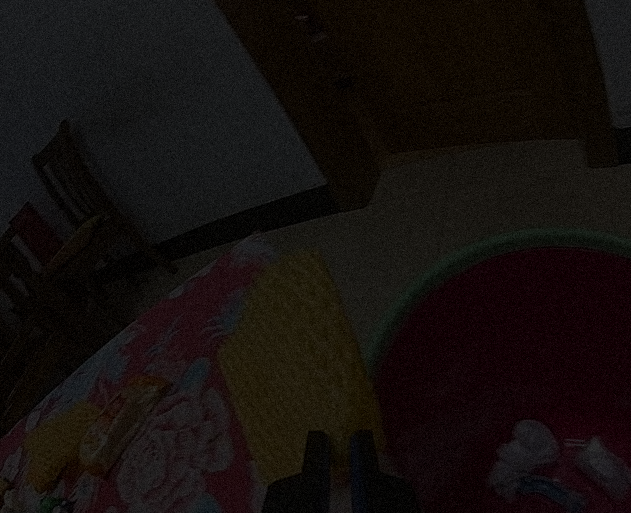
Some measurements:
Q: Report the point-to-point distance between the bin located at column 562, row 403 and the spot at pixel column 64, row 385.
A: ~56 cm.
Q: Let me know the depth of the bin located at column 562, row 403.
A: ~35 cm.
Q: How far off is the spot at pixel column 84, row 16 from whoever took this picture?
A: ~127 cm.
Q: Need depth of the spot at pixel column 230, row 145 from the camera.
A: ~155 cm.
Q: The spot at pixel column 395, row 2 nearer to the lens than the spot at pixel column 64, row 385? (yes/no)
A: No.
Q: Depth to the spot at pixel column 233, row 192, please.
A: ~170 cm.
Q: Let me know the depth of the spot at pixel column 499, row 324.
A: ~30 cm.
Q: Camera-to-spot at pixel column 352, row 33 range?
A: ~144 cm.
